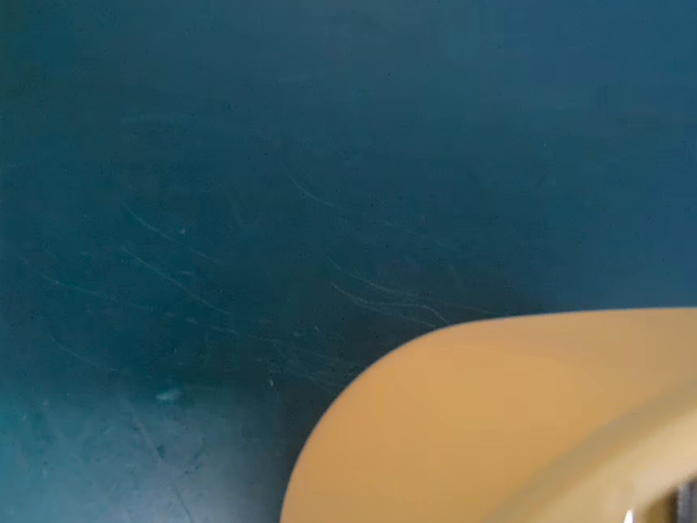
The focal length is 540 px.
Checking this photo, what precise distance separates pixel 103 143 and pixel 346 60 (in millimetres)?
64

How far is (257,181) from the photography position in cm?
14.0

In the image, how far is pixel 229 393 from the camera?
141 mm

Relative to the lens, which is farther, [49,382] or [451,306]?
[451,306]

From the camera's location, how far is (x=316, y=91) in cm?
14.2

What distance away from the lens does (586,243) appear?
164 millimetres

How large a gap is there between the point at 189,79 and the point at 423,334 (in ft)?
0.288

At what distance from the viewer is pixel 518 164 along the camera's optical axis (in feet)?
0.515

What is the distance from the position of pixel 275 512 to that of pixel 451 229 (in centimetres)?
8.9

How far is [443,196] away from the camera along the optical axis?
0.499 ft

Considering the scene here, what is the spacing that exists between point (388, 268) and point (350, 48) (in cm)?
5.4

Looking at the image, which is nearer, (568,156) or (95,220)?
(95,220)

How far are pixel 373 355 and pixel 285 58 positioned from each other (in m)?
0.076

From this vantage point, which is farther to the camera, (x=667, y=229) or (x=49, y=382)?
(x=667, y=229)

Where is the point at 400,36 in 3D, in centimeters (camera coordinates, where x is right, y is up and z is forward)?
(1.3, 5.4, 14.7)

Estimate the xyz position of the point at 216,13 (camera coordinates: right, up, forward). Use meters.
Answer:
(-0.032, 0.056, 0.136)

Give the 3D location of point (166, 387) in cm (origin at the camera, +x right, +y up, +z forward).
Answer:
(-4.8, -3.1, 13.7)

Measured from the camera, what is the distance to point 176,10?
134 millimetres

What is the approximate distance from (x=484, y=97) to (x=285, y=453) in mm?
107

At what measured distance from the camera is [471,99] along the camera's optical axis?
0.500 feet

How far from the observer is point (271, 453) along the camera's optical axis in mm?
145
